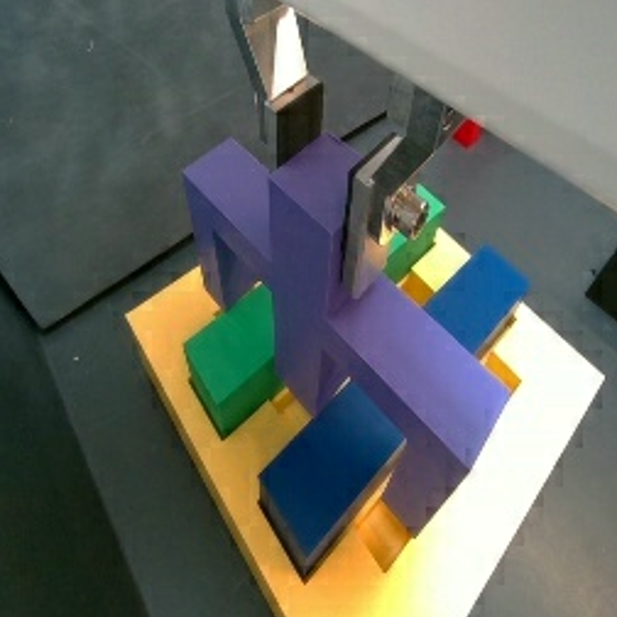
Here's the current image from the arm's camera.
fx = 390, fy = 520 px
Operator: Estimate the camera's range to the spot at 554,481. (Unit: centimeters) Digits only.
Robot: 27.7
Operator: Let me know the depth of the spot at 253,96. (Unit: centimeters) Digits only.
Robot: 39.3
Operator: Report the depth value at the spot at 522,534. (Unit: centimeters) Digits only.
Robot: 25.7
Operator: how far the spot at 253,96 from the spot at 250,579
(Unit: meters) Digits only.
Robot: 0.331
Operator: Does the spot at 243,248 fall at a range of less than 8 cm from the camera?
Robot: no
